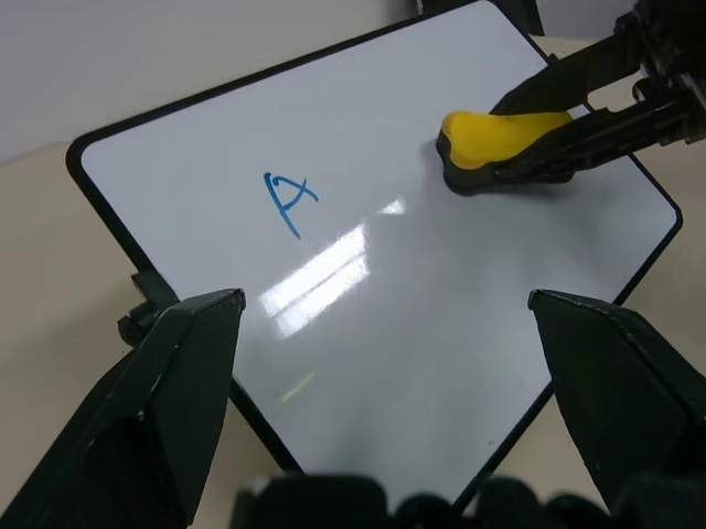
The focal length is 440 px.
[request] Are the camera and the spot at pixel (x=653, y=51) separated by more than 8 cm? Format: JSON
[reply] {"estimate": true}
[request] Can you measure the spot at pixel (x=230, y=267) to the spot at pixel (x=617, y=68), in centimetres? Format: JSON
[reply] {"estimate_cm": 19.4}
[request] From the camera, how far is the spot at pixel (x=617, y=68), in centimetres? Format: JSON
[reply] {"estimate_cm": 19.6}
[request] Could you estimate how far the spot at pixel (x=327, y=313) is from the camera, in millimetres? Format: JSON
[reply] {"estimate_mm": 176}
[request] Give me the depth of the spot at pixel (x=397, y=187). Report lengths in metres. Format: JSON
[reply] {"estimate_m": 0.212}
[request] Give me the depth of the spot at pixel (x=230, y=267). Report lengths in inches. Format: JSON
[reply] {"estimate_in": 6.7}
